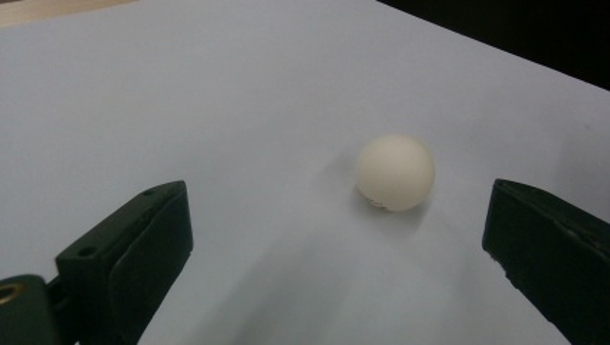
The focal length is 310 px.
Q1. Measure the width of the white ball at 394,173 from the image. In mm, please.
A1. 39 millimeters

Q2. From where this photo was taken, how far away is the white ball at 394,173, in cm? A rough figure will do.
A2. 15 centimeters

